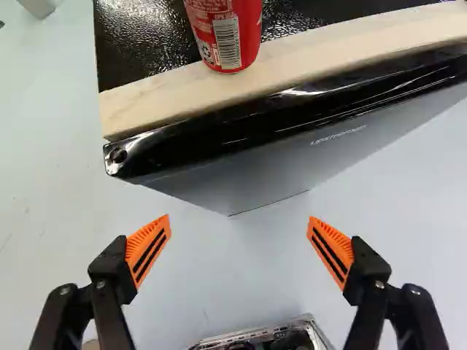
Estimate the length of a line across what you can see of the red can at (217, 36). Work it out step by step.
Actual span ~ 5.5 cm
Endpoints: (194, 36), (260, 36)
Span in pixels = 260 - 194 = 66 px
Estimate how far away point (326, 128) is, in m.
0.182
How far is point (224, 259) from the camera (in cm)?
86.0
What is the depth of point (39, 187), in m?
1.004
